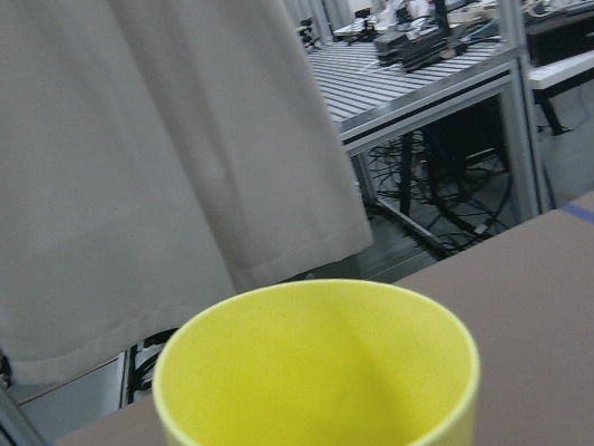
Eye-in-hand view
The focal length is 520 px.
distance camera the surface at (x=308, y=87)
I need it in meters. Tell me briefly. Maybe 0.89 m.
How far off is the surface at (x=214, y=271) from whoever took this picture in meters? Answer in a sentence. I'd estimate 0.90 m.
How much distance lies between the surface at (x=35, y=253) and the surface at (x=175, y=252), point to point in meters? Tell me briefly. Best guess: 0.24 m.
